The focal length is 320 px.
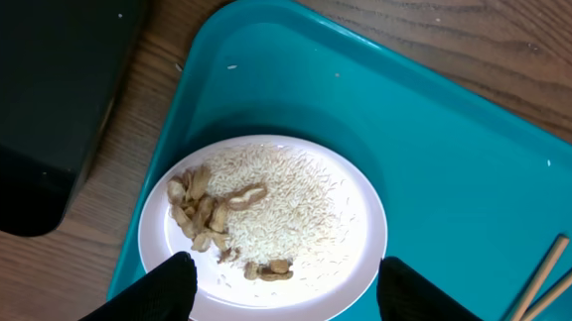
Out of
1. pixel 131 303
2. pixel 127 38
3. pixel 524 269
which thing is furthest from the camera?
pixel 524 269

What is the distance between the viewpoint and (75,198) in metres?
0.239

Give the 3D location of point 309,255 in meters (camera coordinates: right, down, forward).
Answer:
(0.019, 0.076, 0.261)

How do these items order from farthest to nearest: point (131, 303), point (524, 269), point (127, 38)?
point (524, 269)
point (127, 38)
point (131, 303)

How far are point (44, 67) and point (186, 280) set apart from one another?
0.191 metres

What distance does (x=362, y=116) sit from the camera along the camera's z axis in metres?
0.226

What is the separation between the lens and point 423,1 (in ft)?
0.659

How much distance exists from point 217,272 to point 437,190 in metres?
0.190

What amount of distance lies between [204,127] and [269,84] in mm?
54

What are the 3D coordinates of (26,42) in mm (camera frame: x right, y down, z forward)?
(-159, -72, 195)

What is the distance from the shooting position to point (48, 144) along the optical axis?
0.728 ft

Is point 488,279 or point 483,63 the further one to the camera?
point 488,279

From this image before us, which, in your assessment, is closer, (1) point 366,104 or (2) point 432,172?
(1) point 366,104

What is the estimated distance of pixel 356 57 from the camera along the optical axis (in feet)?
0.677

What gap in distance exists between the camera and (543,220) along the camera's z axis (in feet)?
0.897

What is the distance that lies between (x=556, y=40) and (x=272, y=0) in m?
0.196

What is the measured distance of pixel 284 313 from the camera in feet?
0.937

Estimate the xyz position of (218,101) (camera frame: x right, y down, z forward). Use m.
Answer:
(-0.045, -0.040, 0.216)

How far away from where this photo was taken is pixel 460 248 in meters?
0.280

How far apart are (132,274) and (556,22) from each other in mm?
365

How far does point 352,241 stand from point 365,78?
0.128m

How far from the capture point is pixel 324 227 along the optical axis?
252 mm
